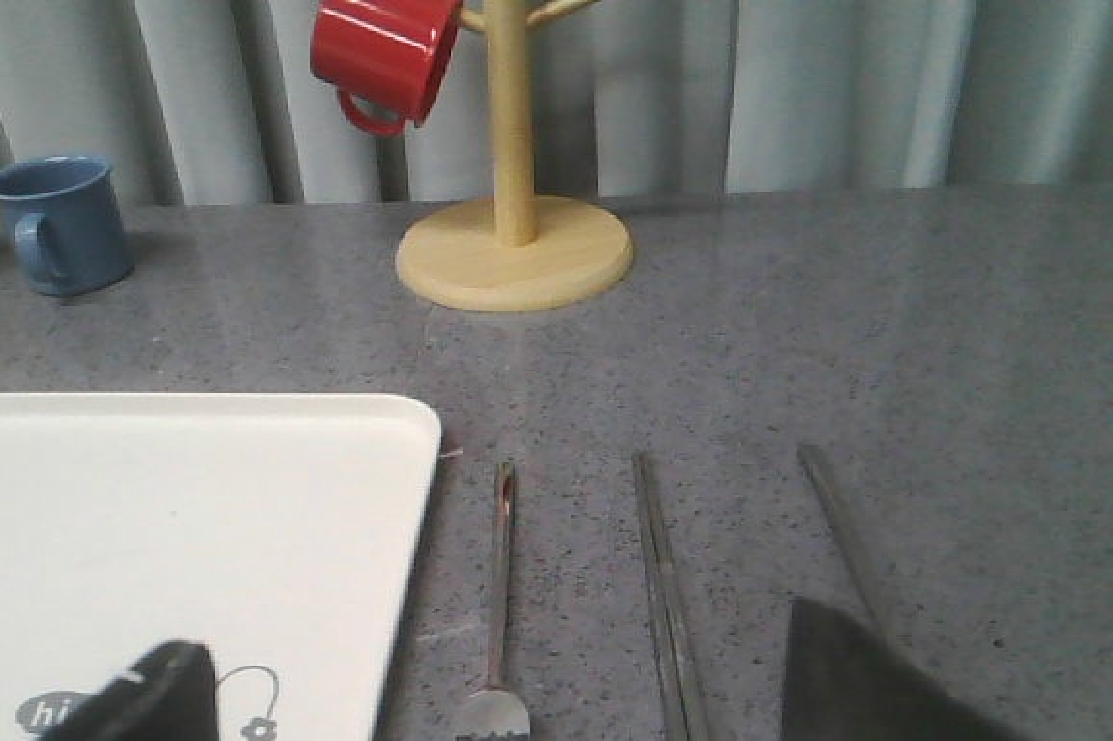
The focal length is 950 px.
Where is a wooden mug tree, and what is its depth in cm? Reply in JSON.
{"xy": [513, 252], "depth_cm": 58.1}
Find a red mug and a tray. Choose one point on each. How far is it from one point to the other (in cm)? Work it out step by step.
Red mug: at (384, 49), depth ≈ 51.0 cm
Tray: at (60, 533), depth ≈ 40.5 cm
Offset in the image plane ≈ 27.7 cm
Depth offset = 51.0 − 40.5 = 10.5 cm
Distance = √(offset in the image plane² + depth offset²) = √(27.7² + 10.5²) = 29.6 cm
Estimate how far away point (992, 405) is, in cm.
44.1
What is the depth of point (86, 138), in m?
0.701
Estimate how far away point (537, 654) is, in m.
0.338
